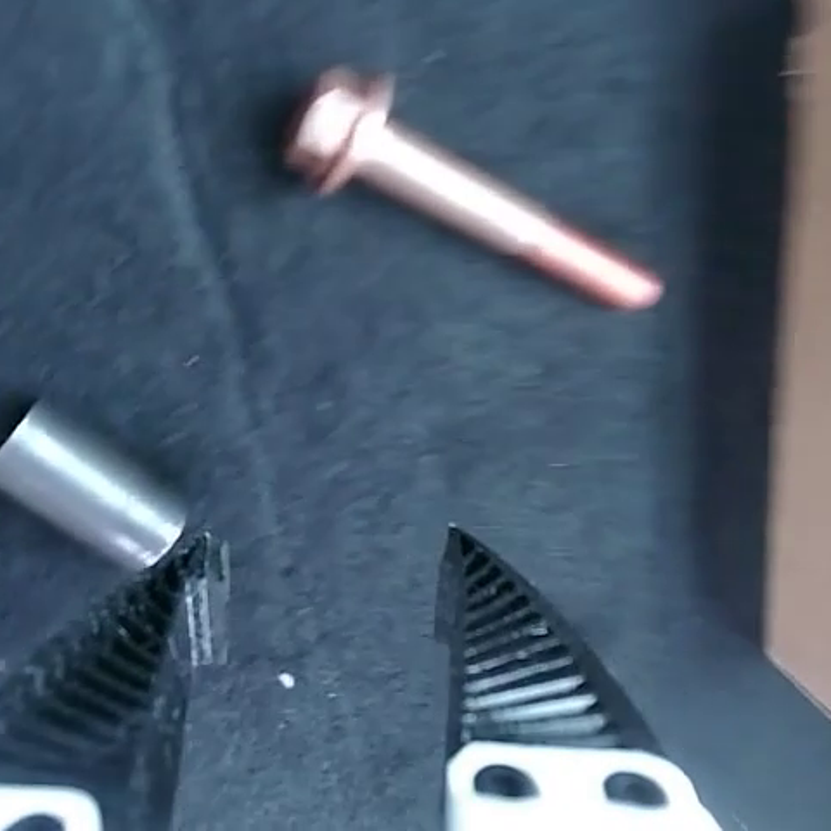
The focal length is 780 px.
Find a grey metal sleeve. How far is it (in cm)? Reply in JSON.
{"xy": [63, 471], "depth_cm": 15.2}
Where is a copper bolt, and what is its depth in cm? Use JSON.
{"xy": [343, 139], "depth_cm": 13.6}
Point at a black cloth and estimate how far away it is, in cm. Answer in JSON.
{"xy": [28, 198], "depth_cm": 13.9}
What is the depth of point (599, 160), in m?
0.147
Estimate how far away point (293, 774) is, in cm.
19.8
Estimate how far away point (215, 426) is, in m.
0.160
